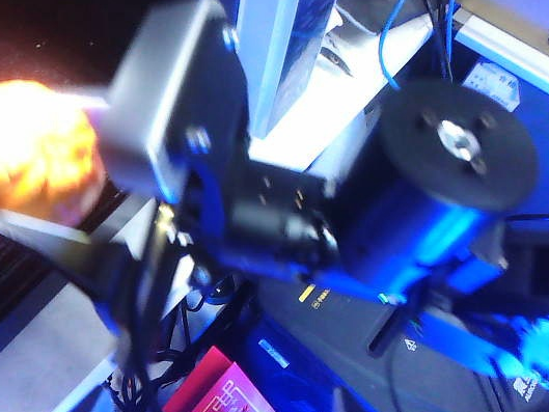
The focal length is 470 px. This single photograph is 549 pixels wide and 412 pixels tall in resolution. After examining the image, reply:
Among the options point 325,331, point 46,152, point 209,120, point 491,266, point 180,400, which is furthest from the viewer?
point 325,331

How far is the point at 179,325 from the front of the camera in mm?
745

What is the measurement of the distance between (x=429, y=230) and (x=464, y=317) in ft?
0.23

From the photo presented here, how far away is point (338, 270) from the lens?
219 mm

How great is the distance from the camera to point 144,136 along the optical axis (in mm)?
132

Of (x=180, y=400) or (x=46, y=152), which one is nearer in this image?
(x=46, y=152)

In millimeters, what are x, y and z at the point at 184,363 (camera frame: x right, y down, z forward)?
(-137, 240, 715)

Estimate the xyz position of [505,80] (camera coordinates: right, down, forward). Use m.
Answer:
(0.276, -0.150, 0.570)

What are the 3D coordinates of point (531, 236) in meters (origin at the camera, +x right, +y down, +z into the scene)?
(0.122, 0.014, 0.227)

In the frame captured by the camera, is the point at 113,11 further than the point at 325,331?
No

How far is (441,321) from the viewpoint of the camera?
0.21 meters

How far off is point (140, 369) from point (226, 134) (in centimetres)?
10.4

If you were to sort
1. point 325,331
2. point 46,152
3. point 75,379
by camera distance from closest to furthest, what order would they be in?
point 46,152 < point 75,379 < point 325,331

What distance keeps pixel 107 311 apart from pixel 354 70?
0.38 metres

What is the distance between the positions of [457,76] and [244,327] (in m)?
0.44

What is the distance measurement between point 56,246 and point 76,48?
0.22m

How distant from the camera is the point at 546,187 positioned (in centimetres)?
62.6

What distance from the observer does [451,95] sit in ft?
0.57

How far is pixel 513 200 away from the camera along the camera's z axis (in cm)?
15.9

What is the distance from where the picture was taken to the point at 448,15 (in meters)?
0.56

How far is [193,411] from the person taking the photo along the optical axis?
0.48 meters

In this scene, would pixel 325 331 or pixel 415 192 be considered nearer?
pixel 415 192

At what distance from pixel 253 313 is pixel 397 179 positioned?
49.5 cm
